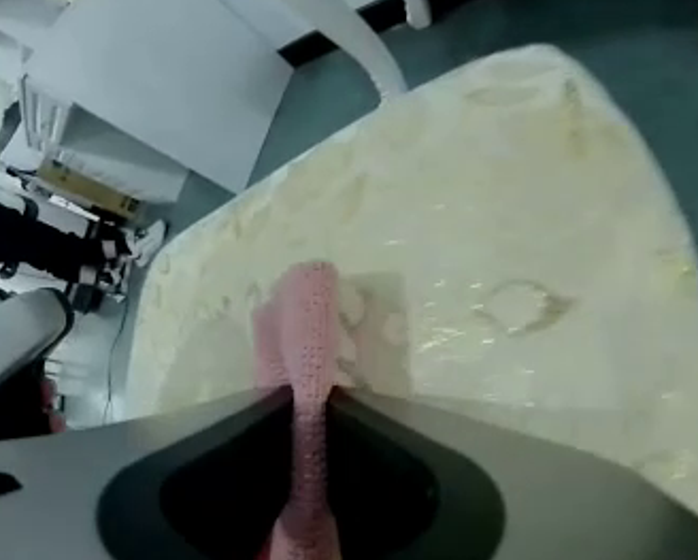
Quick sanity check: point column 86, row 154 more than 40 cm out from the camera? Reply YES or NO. YES
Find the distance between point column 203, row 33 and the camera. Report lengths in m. It's roughly 0.78 m from the lens.
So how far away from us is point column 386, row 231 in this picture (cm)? Somewhere near 12 cm.
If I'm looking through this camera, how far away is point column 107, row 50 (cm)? Its depth is about 59 cm.
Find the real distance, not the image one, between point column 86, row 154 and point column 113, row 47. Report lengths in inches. Estimated: 25 in.
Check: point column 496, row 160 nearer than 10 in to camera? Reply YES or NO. YES
